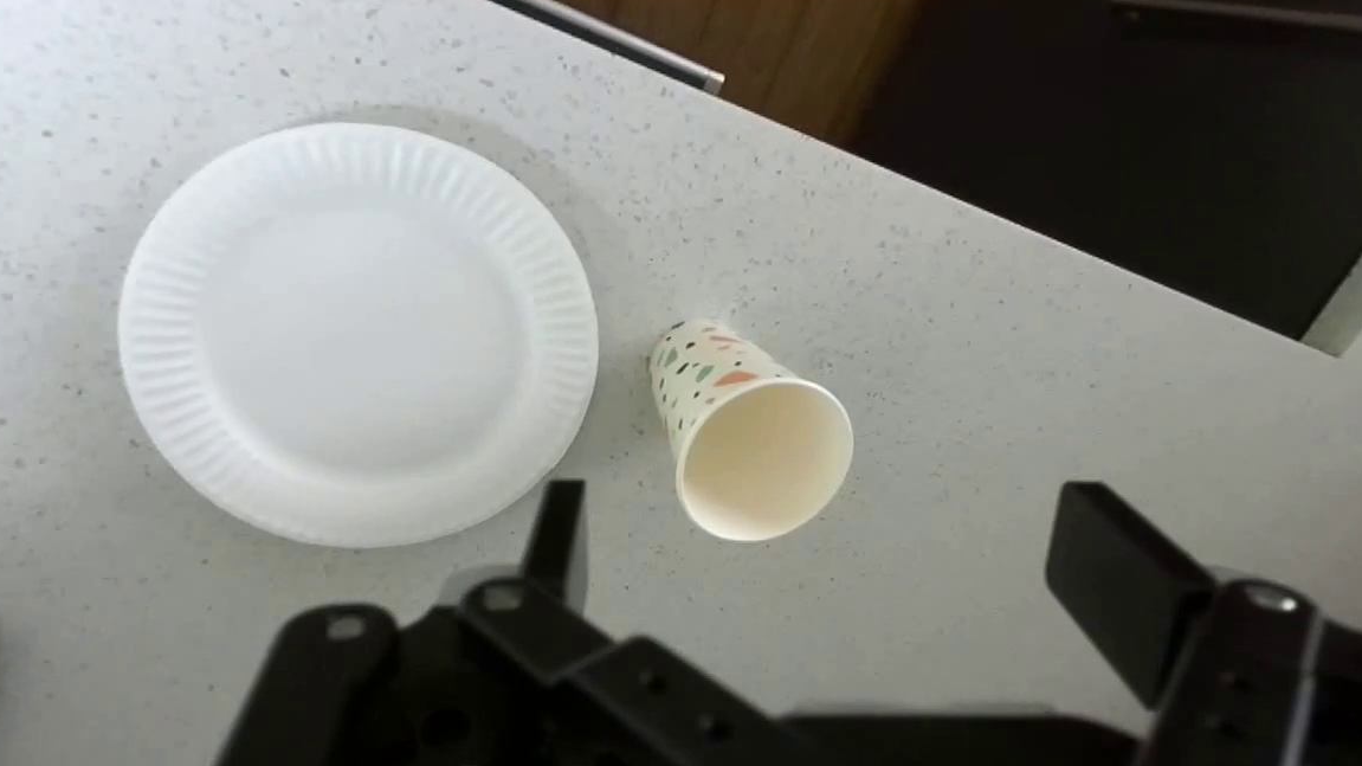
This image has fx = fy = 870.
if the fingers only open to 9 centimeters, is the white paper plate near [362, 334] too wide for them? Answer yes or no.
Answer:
Yes
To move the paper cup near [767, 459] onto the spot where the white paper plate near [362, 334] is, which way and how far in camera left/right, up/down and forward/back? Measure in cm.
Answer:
Left 19.7 centimeters / up 6.1 centimeters / back 0.4 centimeters
